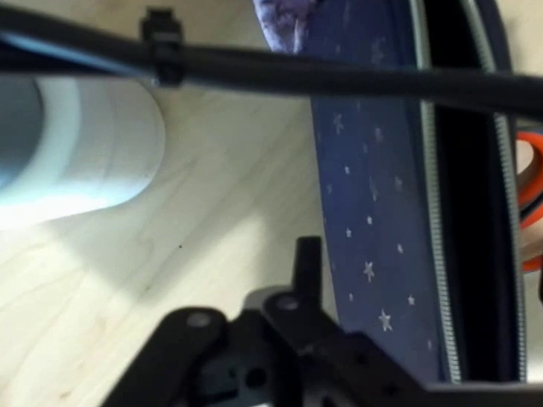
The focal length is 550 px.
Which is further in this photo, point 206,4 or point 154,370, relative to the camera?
point 206,4

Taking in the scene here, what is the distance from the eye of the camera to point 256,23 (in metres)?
0.27

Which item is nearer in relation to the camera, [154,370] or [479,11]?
[154,370]

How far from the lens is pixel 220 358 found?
0.11m

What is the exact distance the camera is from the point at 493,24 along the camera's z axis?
0.14 meters

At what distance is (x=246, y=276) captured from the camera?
27.5 centimetres

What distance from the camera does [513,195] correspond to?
0.452ft

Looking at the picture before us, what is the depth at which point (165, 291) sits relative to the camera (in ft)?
0.91

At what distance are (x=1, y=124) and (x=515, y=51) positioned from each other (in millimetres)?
231

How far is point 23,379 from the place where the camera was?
0.28m

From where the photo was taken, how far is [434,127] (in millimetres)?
140

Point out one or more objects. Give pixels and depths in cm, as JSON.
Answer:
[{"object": "white cylinder", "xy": [113, 146], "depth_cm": 19.8}]

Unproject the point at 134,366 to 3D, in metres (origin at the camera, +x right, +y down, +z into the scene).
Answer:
(-0.025, 0.030, 0.103)

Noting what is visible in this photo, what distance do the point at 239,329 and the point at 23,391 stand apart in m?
0.21

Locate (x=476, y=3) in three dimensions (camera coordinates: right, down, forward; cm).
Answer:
(5.4, -5.3, 14.1)

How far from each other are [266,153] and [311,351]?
0.18m

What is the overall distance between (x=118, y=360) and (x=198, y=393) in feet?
0.63

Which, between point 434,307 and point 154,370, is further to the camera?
point 434,307
